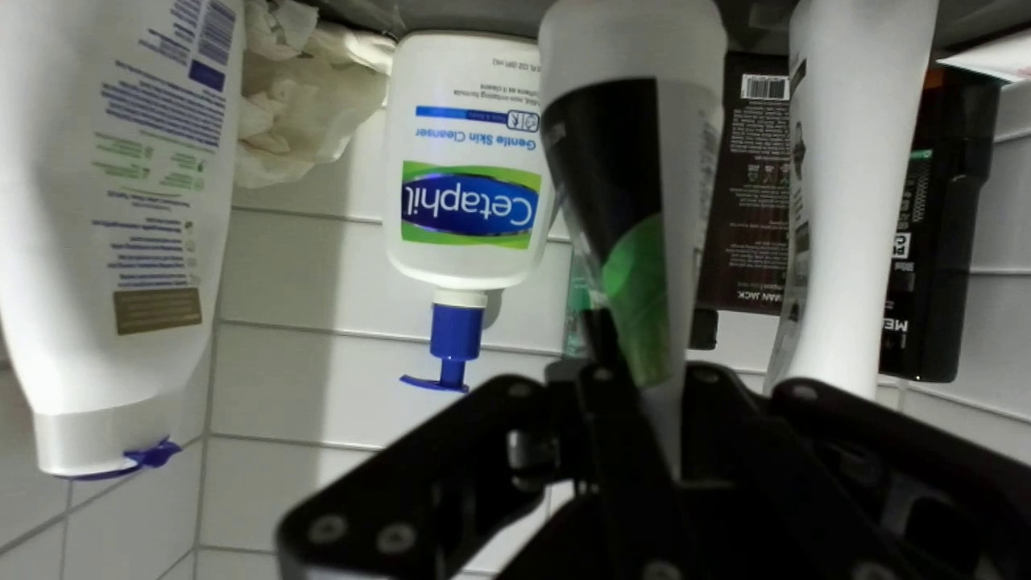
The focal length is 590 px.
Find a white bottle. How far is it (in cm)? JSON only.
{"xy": [467, 192], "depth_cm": 33.1}
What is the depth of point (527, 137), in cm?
33.2
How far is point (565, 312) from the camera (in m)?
0.393
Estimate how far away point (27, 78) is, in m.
0.192
